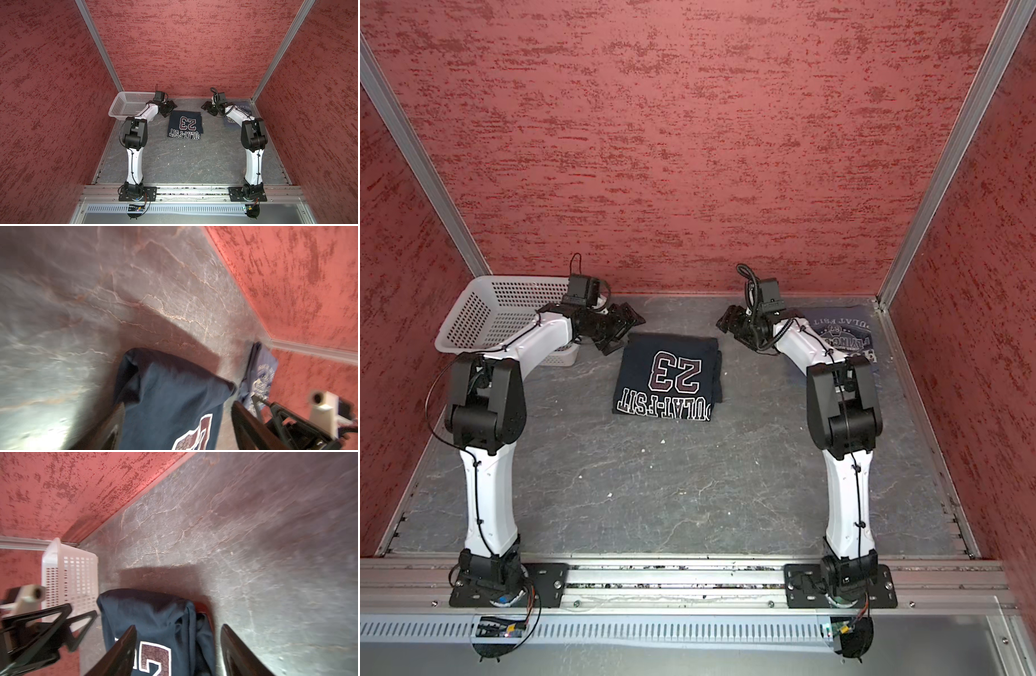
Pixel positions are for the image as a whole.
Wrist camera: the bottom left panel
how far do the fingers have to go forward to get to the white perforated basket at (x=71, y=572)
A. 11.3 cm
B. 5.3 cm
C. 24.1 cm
C. 24.1 cm
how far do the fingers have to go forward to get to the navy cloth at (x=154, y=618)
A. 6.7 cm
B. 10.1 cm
A. 6.7 cm
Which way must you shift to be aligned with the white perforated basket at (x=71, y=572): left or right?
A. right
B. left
B. left
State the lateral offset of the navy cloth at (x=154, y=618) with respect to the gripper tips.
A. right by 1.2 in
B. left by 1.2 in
B. left by 1.2 in
